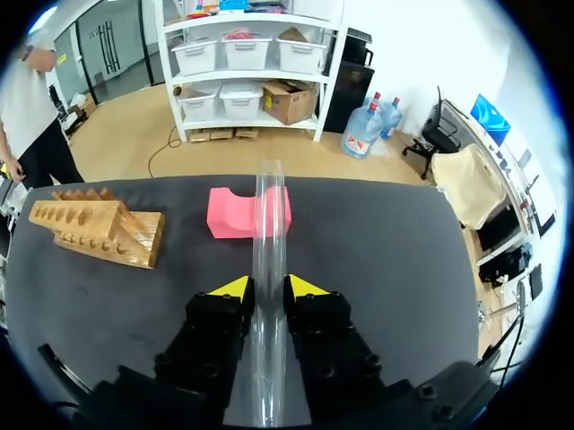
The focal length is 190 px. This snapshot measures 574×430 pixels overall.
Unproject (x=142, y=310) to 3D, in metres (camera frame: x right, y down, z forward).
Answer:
(-0.145, 0.111, 0.147)

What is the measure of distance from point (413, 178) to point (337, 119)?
904mm

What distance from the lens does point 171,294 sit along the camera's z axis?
0.16 metres

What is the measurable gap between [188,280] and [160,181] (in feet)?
0.51

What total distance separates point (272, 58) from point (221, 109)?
0.58m

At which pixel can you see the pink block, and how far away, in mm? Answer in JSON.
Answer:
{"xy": [247, 212], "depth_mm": 193}

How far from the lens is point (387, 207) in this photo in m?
0.25

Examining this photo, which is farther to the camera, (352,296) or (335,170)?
(335,170)

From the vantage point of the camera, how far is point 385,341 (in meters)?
0.15

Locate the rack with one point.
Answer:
[97, 229]

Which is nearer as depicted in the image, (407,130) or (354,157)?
(354,157)

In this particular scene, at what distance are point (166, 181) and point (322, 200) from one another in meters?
0.22

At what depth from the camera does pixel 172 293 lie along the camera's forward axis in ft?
0.54

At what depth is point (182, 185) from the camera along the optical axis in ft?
0.78

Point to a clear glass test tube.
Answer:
[266, 270]

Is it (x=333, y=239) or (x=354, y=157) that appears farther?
(x=354, y=157)

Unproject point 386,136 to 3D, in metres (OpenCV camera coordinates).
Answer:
(1.182, -0.767, 1.658)

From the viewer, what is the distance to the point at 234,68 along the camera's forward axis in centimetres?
95.5

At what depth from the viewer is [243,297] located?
0.09 m

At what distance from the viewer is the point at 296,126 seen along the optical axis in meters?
1.37
